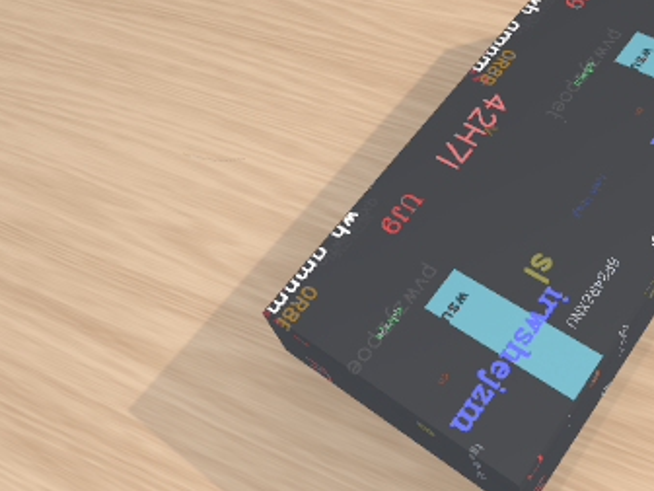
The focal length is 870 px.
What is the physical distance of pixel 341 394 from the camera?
0.761 ft

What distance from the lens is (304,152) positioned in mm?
275

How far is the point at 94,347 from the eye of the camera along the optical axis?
0.256m

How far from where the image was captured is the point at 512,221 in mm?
217

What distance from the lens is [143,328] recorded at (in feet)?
0.839

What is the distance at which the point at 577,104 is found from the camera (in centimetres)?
23.0

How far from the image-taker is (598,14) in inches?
9.62

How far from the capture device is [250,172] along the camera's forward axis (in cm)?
27.6
